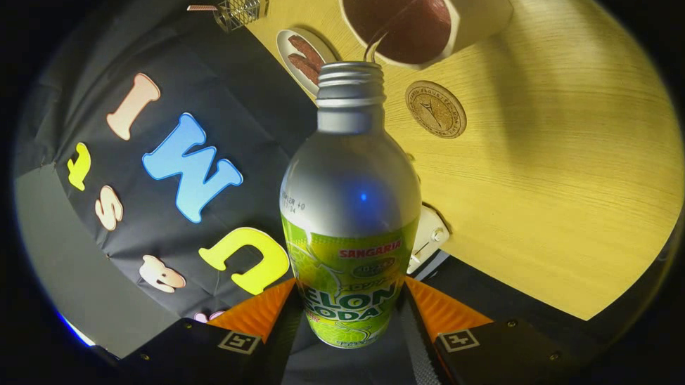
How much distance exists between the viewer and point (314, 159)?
8.2 cm

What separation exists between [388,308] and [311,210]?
0.086 metres

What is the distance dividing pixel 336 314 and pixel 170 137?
788 mm

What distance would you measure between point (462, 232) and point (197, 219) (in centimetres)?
77.4

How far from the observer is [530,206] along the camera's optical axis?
0.651 ft

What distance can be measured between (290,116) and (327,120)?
640mm

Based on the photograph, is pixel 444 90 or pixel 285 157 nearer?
pixel 444 90

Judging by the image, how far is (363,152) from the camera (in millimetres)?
80

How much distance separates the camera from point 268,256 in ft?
2.437

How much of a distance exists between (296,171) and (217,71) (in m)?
0.743

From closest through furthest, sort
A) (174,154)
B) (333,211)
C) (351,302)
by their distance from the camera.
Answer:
(333,211)
(351,302)
(174,154)

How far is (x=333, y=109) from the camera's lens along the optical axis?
7.9cm

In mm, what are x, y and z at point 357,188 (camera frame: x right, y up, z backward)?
(5, 1, -77)

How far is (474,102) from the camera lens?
0.583 feet

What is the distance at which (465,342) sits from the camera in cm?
6.0

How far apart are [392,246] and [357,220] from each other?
2.2 centimetres

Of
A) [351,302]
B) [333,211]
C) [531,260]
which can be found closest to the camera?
[333,211]

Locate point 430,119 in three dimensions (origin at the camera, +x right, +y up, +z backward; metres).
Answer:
(0.106, 0.102, -0.254)

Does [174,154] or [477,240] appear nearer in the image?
[477,240]

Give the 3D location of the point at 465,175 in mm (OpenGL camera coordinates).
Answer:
(164, 26, -276)

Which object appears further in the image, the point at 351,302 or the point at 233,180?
the point at 233,180

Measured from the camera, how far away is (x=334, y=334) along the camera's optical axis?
0.390 feet

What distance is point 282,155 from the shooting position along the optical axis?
2.246 feet
